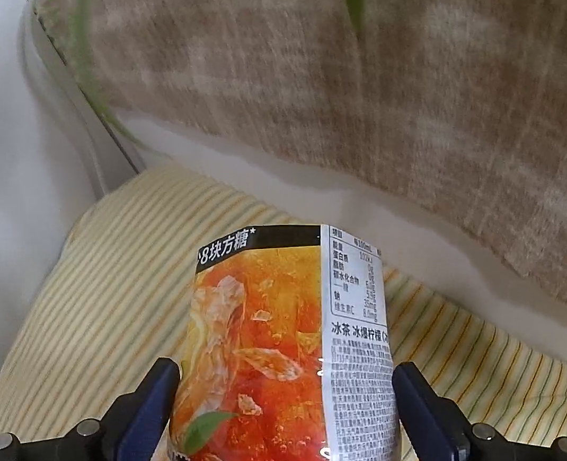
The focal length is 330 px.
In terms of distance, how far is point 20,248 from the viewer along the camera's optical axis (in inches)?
7.73

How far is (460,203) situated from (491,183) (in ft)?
0.051

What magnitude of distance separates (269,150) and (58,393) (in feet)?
0.516

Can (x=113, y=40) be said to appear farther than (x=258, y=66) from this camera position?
Yes

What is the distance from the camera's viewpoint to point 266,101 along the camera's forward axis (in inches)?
4.16

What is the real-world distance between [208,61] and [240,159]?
0.176 feet

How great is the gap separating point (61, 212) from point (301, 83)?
22.9cm

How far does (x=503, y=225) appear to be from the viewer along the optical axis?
0.276 ft

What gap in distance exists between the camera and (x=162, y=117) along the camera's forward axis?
0.155 metres

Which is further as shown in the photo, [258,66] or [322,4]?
[258,66]

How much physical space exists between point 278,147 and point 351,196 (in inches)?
1.33

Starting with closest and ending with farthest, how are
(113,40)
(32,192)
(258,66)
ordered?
(258,66) → (113,40) → (32,192)

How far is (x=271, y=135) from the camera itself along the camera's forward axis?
0.121m

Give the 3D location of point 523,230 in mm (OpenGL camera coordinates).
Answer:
(72, 2, -79)

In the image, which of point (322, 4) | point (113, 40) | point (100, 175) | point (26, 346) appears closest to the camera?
point (322, 4)

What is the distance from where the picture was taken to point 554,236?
7.1 cm

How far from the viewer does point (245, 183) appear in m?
0.162

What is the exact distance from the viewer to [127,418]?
0.212 feet

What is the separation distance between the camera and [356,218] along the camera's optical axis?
13.3cm

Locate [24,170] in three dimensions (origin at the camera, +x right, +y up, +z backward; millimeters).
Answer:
(-186, 51, -179)

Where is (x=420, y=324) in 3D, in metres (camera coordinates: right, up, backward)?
(0.058, -0.039, -0.125)

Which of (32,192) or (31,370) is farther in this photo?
(32,192)

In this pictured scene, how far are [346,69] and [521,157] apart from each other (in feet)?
0.162
